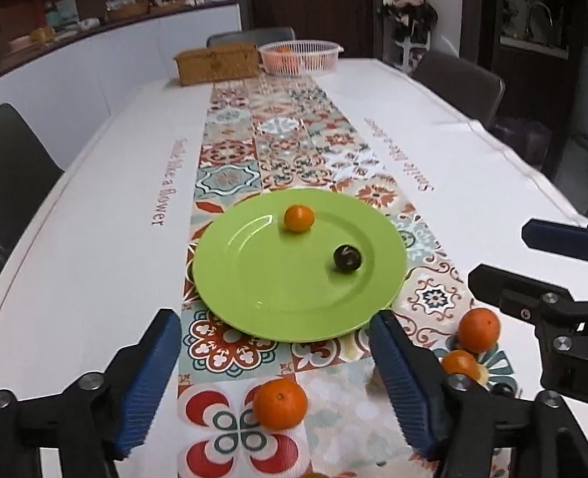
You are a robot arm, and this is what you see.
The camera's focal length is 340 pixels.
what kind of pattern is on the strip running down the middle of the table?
colorful floral tile patchwork
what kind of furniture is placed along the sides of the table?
Dark chairs are placed along the sides of the table.
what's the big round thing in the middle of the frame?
It's a green plate.
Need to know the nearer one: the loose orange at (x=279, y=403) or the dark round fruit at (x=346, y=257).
the loose orange
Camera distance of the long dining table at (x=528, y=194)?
approx. 452 mm
